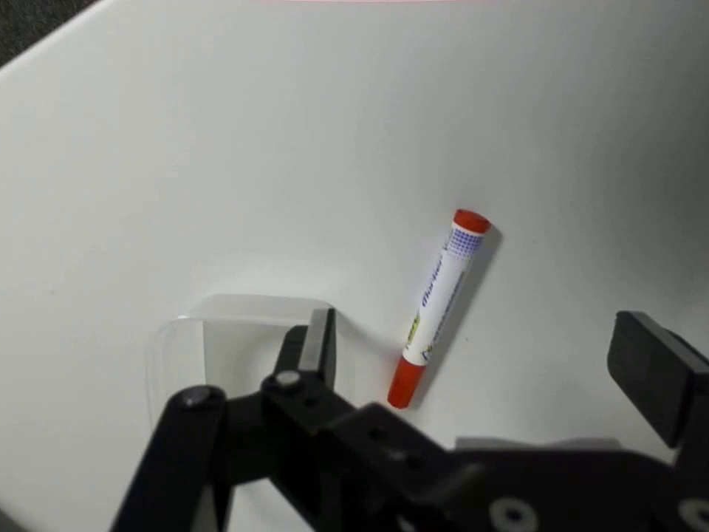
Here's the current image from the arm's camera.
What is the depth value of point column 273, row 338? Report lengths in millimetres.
Approximately 334 millimeters

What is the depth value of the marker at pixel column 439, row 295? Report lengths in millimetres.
Approximately 316 millimeters

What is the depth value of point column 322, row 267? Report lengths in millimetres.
Approximately 314 millimeters

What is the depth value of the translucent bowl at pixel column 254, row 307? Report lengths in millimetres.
Approximately 326 millimeters

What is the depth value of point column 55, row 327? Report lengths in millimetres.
Approximately 335 millimeters

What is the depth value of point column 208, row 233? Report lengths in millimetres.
Approximately 308 millimeters

